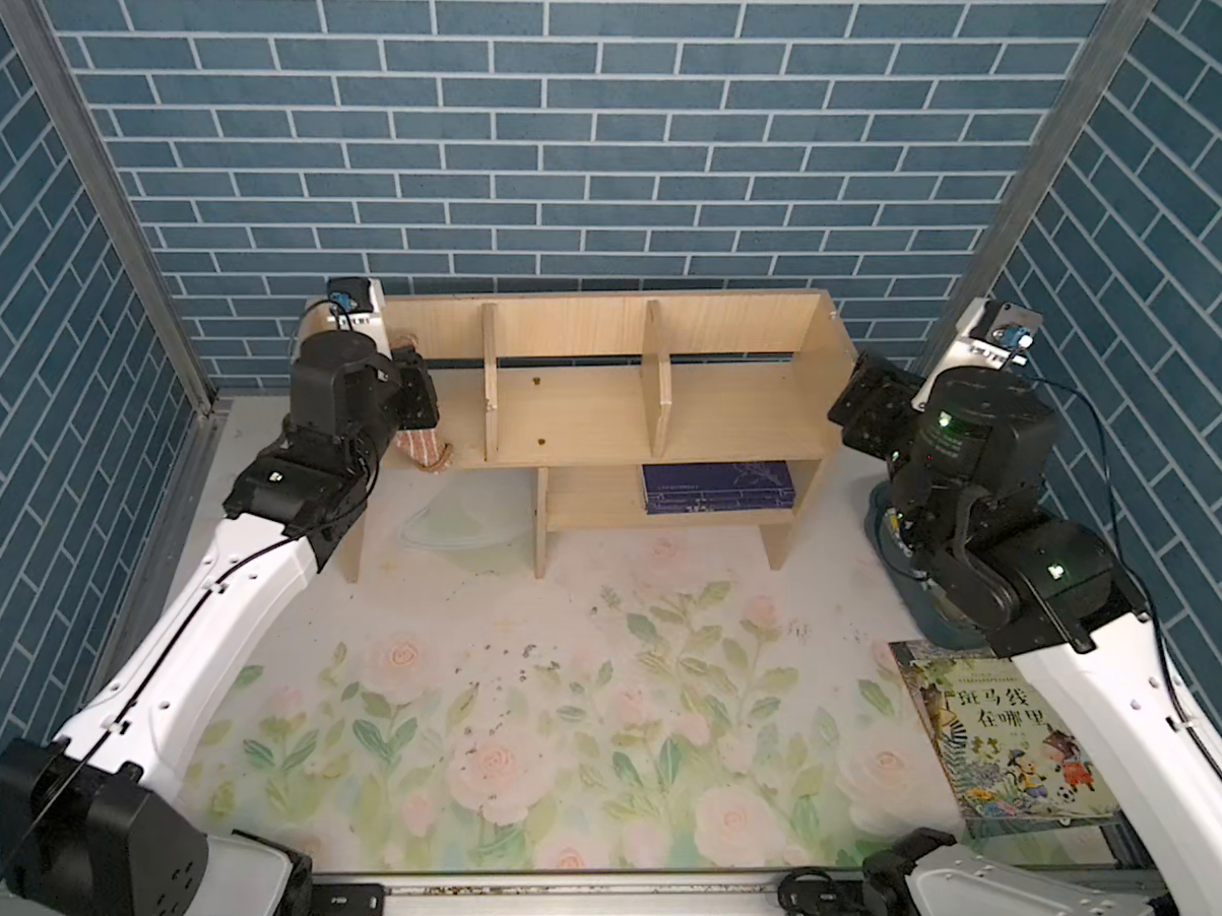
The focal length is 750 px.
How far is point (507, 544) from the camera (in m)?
1.051
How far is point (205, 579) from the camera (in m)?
0.487
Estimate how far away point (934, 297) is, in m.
1.135
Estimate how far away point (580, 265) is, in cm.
107.8
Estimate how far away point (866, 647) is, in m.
0.955
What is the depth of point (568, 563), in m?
1.030
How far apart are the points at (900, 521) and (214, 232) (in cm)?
94.1
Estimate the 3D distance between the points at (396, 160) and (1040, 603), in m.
0.843
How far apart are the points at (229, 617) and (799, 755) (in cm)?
68.2
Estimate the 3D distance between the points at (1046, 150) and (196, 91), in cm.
104.2
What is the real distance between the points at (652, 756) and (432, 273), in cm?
71.3
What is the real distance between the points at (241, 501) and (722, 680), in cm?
63.8
